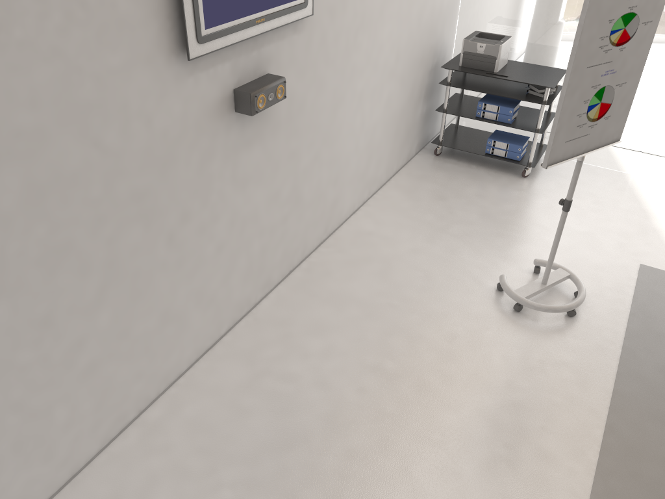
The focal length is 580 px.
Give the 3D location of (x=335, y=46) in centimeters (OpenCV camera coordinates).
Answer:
(2, -127, 359)

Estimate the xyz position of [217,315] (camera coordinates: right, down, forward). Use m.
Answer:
(-0.66, 0.38, 3.34)

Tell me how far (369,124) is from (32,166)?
9.27 ft

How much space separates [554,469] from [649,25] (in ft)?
7.52

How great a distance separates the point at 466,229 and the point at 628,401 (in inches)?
70.6

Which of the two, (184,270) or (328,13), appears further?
(328,13)

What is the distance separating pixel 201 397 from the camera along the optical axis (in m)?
3.06

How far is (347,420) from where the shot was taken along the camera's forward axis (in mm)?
2962

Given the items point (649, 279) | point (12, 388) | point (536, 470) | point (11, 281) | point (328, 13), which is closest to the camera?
point (11, 281)

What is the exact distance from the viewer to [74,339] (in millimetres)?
2412

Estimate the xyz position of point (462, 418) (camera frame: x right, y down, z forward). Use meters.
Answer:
(0.67, 0.88, 2.99)

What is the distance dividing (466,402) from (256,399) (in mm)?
1121

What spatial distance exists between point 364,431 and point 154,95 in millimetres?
1870

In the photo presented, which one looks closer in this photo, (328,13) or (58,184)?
(58,184)

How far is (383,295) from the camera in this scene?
379cm

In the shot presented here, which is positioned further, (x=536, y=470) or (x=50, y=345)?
(x=536, y=470)

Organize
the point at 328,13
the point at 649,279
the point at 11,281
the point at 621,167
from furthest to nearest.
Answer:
the point at 621,167 → the point at 649,279 → the point at 328,13 → the point at 11,281

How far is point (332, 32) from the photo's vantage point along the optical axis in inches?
138

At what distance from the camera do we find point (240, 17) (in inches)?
104

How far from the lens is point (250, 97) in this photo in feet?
9.22

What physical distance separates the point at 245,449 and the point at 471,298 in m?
1.79

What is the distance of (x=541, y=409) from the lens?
3.05 metres

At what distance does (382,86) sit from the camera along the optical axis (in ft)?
14.5
